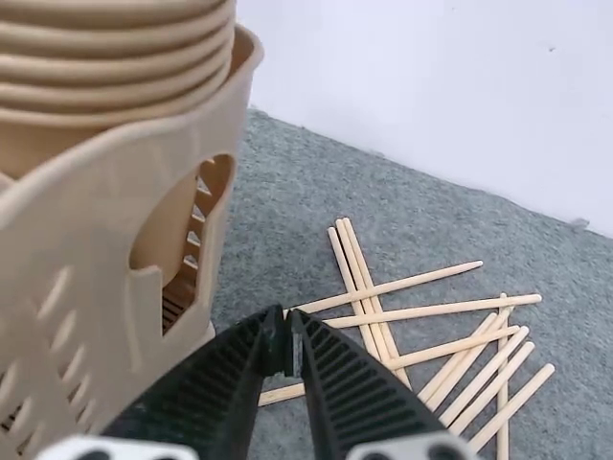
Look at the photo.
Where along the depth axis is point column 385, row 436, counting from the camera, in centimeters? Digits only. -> 8.0
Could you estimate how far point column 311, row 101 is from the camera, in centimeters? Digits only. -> 40.6
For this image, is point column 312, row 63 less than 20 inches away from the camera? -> yes
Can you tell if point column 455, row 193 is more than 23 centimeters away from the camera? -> yes
